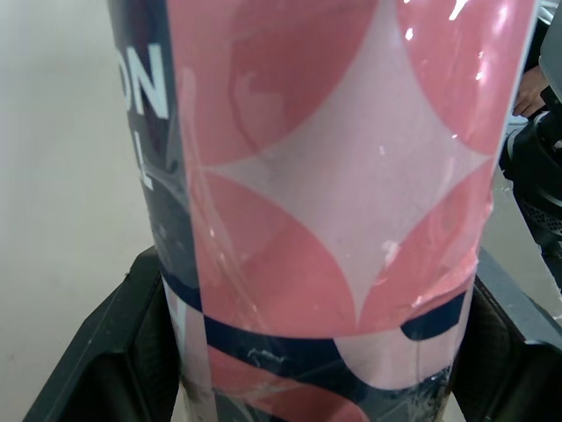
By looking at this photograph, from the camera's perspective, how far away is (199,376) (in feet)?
0.205

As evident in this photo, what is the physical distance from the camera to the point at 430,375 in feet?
0.202

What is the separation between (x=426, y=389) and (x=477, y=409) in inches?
0.50

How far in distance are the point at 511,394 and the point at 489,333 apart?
1.1 cm

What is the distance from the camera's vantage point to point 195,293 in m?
0.057

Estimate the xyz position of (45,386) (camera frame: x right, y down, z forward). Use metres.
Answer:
(-0.040, 0.029, 0.057)

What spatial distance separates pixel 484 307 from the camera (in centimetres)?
6.3

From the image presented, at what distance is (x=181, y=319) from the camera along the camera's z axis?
6.1 centimetres

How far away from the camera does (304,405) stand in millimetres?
59

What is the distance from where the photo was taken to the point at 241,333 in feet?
0.186

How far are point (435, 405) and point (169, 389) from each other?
52mm

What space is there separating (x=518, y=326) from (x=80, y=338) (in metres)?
0.075

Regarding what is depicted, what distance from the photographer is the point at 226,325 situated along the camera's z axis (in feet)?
0.186

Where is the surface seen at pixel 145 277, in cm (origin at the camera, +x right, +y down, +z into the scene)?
(-2.7, 1.3, 6.8)

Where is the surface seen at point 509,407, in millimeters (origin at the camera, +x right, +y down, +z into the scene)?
(40, 35, 61)

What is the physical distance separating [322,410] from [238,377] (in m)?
0.016

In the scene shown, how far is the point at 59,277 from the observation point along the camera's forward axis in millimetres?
113

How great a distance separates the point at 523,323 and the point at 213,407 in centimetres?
5.7
